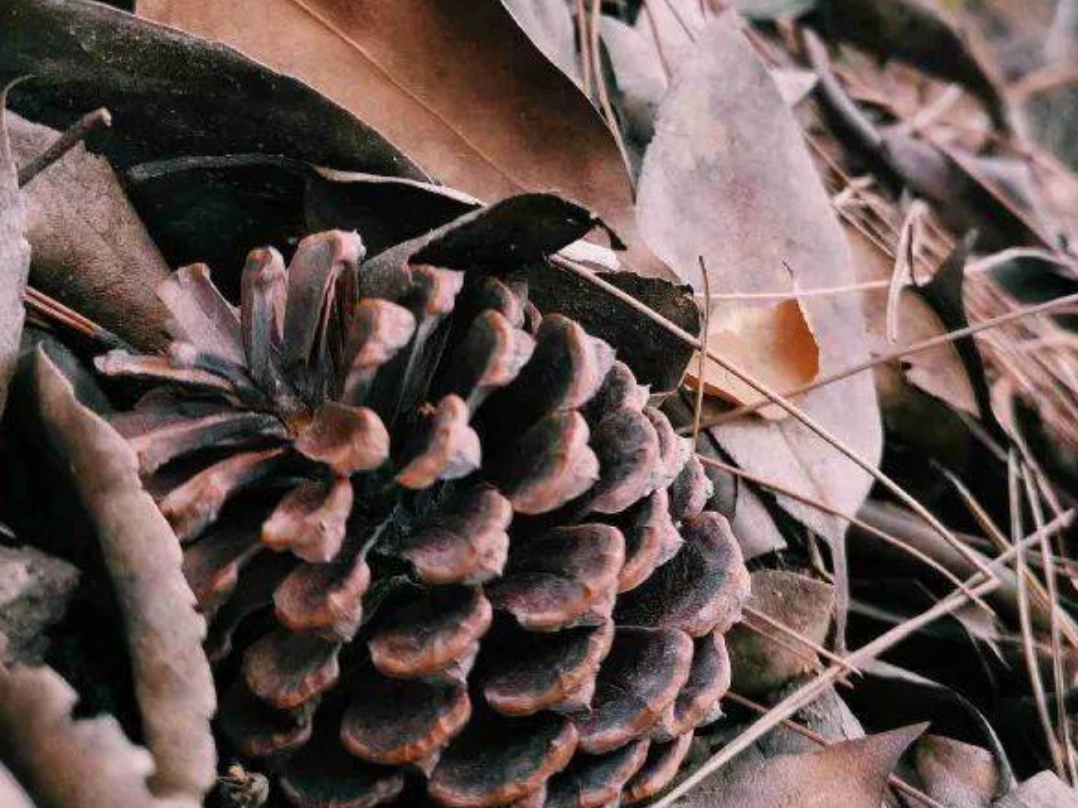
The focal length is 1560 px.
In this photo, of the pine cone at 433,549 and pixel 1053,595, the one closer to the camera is the pine cone at 433,549.
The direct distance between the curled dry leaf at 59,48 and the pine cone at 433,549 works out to 7 cm.
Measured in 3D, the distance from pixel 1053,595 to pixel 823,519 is 4 cm.
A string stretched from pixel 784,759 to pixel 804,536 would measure 3 cm.
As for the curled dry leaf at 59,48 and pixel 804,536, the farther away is pixel 804,536.
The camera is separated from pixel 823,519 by 20 cm.
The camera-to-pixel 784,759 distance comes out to 18 cm.
